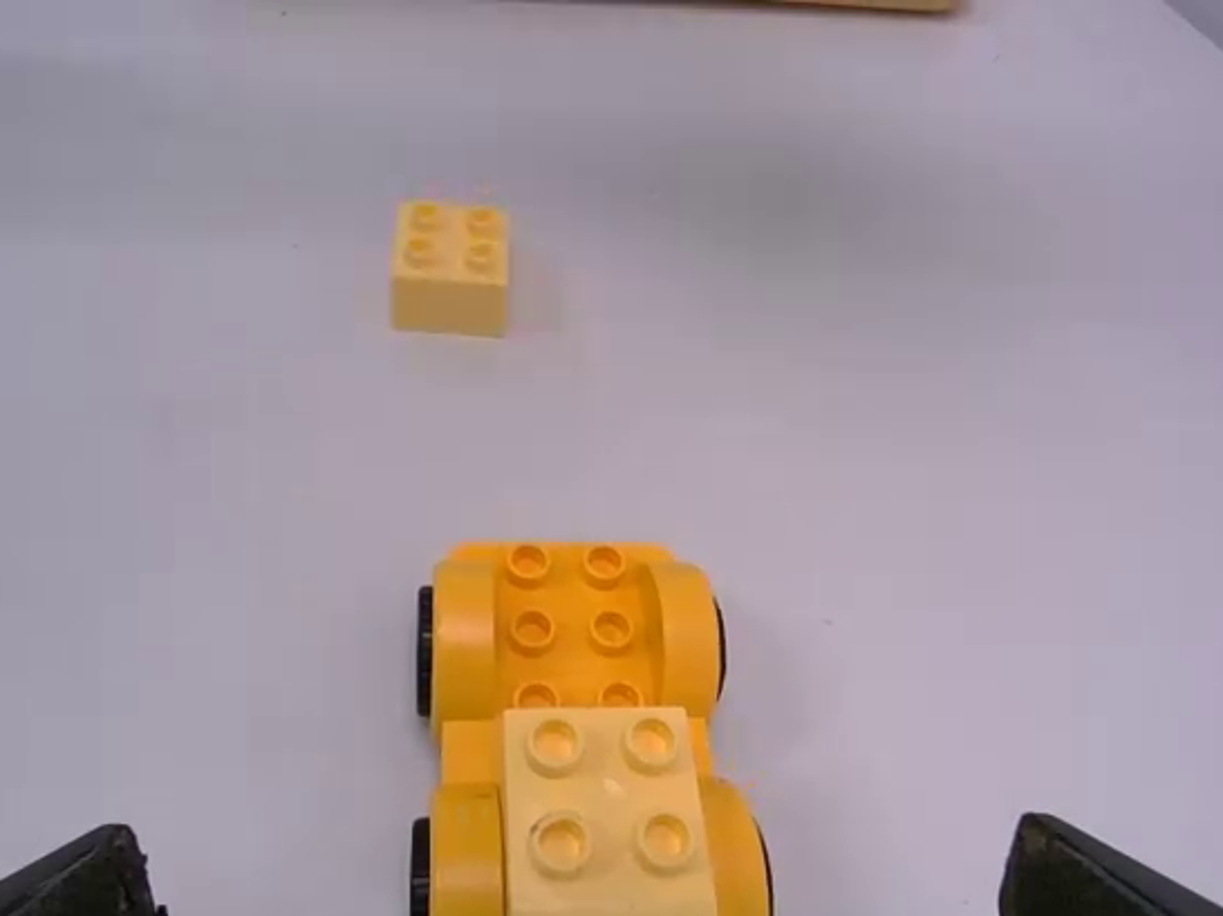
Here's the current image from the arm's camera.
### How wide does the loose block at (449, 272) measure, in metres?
0.033 metres

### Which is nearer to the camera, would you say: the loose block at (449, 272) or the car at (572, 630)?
the car

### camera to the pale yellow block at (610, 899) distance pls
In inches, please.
5.2 inches

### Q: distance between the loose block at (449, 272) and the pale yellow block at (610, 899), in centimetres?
17.3 centimetres

